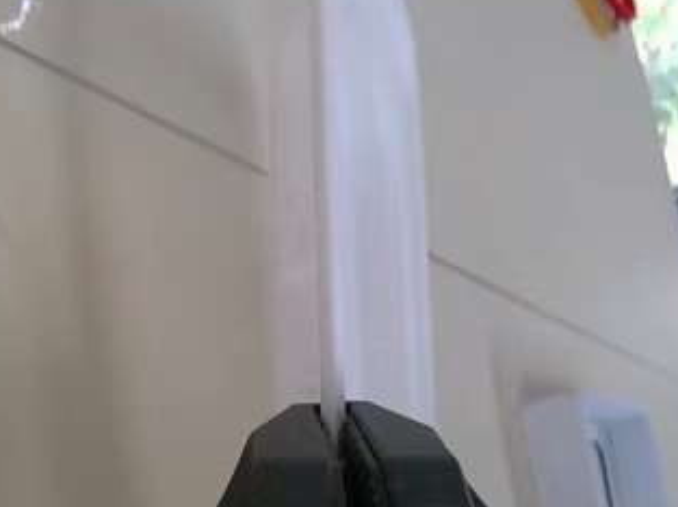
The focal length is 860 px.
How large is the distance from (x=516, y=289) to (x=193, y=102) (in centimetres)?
18.8

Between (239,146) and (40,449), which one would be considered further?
(239,146)

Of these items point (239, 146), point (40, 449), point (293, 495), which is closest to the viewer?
point (293, 495)

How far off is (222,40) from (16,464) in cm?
13.5

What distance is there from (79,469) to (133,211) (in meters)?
0.061

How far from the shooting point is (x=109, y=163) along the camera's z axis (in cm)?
18.7

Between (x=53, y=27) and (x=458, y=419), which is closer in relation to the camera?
(x=53, y=27)

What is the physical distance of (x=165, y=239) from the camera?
0.195 meters

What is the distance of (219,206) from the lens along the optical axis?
0.215m

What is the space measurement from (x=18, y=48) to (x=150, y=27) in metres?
0.045

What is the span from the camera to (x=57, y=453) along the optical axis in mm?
150

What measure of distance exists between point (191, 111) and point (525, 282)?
0.653 feet

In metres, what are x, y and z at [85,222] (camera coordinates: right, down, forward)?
(-0.053, -0.007, 0.176)

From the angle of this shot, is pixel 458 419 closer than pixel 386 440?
No

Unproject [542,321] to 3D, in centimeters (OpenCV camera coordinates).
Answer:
(8.6, 3.0, 37.6)

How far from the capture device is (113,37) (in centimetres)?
20.2

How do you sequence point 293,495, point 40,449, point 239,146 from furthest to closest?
point 239,146 → point 40,449 → point 293,495

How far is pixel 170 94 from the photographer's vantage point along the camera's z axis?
0.696ft

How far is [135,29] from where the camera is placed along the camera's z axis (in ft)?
0.685

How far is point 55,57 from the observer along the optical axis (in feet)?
0.603

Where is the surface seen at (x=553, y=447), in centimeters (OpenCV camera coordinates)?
(8.2, 7.5, 33.1)

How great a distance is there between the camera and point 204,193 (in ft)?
0.693
